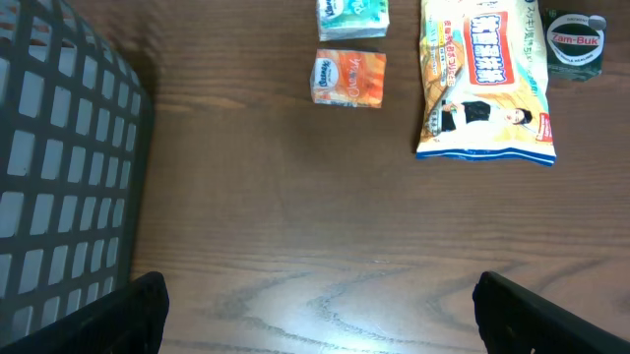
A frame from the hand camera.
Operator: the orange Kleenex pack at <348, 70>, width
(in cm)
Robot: Roughly 7.3cm.
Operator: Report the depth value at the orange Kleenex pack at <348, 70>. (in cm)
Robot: I'd say 32.5cm.
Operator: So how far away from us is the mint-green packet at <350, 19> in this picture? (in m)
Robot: Around 0.329m.
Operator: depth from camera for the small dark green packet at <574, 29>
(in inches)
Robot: 12.7in from the camera.
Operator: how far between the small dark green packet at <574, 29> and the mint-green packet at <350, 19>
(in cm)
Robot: Somewhere around 22.8cm.
